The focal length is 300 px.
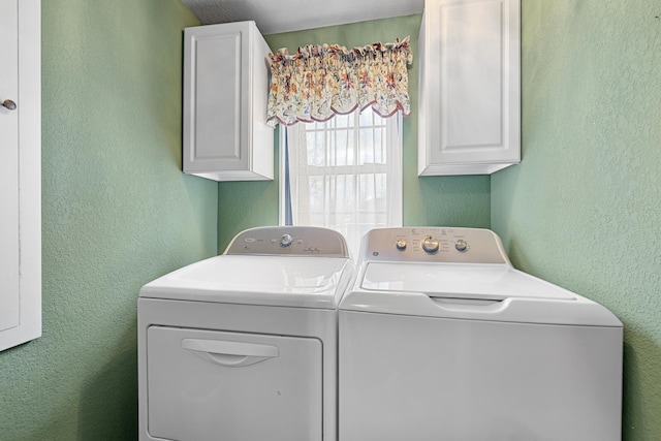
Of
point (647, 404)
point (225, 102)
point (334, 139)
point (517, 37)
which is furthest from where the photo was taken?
point (334, 139)

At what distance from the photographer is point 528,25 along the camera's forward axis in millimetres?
1362

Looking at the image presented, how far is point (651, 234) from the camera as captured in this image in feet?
2.44

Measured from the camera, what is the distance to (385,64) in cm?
182

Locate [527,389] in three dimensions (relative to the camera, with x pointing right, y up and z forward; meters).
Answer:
(0.53, -0.46, 0.81)

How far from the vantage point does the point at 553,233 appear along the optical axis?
1.17m

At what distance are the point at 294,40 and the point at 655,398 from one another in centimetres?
235

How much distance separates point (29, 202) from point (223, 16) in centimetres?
156

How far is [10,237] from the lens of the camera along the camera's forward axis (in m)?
0.94

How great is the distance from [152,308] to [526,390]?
3.88 feet

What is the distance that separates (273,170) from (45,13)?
125 centimetres

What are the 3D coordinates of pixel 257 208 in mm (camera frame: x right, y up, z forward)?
(-513, 87, 2119)

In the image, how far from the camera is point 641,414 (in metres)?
0.78

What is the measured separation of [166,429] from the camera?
3.45ft

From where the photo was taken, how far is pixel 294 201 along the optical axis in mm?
2068

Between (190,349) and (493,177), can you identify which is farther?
(493,177)

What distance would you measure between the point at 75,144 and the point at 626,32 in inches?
72.3

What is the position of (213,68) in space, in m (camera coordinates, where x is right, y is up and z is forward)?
(-0.67, 0.87, 1.73)

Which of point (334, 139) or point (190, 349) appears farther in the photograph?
point (334, 139)

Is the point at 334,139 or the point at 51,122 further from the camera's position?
the point at 334,139

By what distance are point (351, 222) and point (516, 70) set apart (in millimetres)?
1182

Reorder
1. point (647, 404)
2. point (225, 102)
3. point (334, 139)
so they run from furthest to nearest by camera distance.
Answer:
point (334, 139) > point (225, 102) > point (647, 404)

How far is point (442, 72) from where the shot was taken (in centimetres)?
149
